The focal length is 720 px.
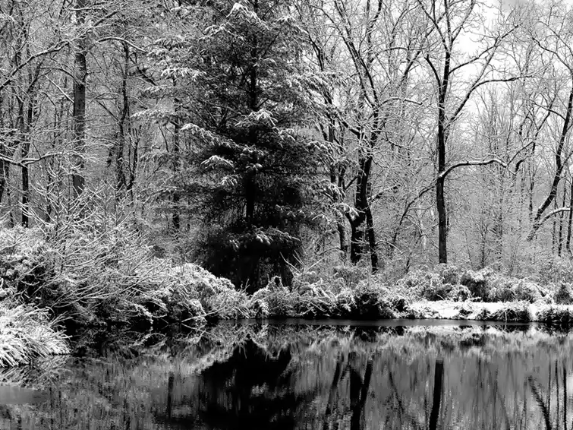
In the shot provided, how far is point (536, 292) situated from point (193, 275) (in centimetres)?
1140

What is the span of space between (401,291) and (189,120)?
8.35m

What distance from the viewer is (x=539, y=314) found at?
810 inches

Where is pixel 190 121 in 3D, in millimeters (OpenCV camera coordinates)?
(-2643, -2613, 21615)

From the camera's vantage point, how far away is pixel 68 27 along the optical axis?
66.2 ft

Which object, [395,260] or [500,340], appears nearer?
[500,340]

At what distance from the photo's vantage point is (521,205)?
29.8m

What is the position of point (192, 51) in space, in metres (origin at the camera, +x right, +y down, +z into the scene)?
(-2.56, -4.57, 21.62)

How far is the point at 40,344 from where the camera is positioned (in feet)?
38.9

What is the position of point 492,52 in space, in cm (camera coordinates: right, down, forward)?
(817, -632, 2827)

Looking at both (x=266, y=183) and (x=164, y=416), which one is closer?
(x=164, y=416)

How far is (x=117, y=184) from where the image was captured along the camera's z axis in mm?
24125

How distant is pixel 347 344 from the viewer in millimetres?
14414

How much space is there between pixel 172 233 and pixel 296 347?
896cm

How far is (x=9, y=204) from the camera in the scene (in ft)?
79.8

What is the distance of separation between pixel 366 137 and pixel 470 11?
6601mm

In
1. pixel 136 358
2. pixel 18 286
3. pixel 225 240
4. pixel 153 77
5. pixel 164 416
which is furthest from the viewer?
pixel 153 77

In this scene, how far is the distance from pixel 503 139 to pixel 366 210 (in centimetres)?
1289

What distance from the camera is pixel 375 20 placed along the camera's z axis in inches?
1111

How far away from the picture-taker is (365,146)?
2592cm

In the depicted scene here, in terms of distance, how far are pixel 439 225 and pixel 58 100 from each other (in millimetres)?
14375

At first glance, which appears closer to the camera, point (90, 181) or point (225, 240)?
point (225, 240)

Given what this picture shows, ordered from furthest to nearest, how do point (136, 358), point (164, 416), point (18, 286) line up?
point (18, 286), point (136, 358), point (164, 416)
